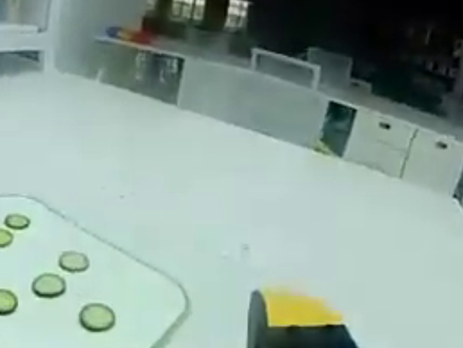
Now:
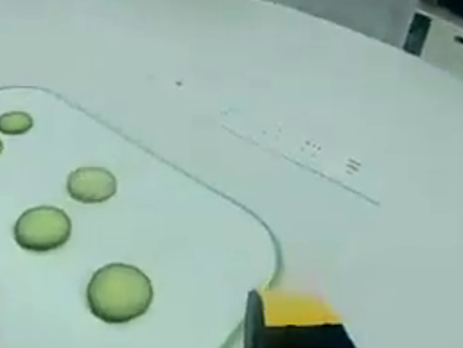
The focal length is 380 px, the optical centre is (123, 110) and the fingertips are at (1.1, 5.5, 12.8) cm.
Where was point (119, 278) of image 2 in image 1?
[97, 310]
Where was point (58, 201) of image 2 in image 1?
[55, 271]
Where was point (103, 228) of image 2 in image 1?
[84, 286]
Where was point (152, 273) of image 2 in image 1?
[114, 308]
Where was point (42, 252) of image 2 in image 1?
[50, 298]
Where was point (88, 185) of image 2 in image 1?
[72, 262]
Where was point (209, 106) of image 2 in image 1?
[147, 211]
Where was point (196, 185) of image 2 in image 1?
[138, 262]
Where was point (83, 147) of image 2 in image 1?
[65, 240]
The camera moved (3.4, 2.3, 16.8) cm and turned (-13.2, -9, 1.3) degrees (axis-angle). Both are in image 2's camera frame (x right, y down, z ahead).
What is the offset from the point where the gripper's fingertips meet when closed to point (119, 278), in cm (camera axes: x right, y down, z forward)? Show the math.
In image 1: (97, 310)
Lens distortion: too large to triangulate
Depth ~ 17.9 cm
Right of the camera ~ -0.2 cm
Down from the camera ~ 8.6 cm
Offset = (right, down, depth) - fingertips = (-0.2, 8.6, 17.9) - (1.1, 5.5, 12.8) = (-1.3, 3.1, 5.1) cm
Between the fingers? no
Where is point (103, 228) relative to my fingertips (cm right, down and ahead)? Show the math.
In image 1: (84, 286)
Lens distortion: too large to triangulate
Depth ~ 21.3 cm
Right of the camera ~ -1.2 cm
Down from the camera ~ 6.9 cm
Offset = (right, down, depth) - fingertips = (-1.2, 6.9, 21.3) - (1.1, 5.5, 12.8) = (-2.3, 1.4, 8.5) cm
Between the fingers? no
